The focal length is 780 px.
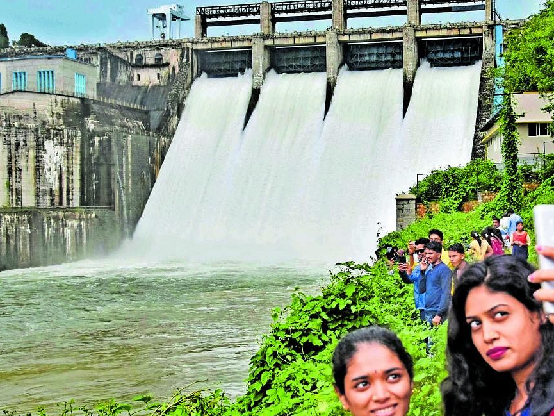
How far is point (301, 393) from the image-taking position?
17.0ft

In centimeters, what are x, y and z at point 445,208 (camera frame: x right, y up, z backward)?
(526, -2, -2410)

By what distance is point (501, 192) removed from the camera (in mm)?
23089

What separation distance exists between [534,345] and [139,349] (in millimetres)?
13544

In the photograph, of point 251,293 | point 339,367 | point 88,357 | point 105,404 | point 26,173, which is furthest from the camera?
point 26,173

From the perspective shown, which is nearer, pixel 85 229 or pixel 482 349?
pixel 482 349

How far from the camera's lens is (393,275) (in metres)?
12.7

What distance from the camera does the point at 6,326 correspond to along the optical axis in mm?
18172

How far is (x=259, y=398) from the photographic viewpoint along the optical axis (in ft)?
19.6

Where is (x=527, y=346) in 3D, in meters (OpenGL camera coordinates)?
(0.67, -0.37, -2.04)

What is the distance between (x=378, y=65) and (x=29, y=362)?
2691 centimetres

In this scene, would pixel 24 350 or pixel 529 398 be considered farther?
pixel 24 350

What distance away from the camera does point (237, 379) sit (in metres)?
11.5

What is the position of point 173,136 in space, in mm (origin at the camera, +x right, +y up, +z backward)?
(-5197, 3598, -39170)

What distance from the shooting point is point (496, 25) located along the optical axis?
35.0 m

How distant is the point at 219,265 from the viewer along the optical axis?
104 feet

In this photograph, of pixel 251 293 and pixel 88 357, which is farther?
pixel 251 293

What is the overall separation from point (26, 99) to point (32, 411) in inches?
963

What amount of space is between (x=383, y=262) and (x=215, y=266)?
625 inches

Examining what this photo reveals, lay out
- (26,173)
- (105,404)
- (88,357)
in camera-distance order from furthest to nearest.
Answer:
(26,173) → (88,357) → (105,404)

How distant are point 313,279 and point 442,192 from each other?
16.6 feet

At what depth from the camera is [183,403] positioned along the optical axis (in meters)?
4.97

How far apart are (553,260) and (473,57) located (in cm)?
3641
